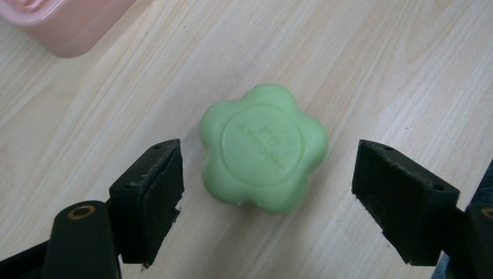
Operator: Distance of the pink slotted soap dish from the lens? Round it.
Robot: 15 centimeters
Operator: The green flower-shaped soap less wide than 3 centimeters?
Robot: No
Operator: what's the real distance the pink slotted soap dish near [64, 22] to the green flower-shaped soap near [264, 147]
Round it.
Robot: 14 centimeters
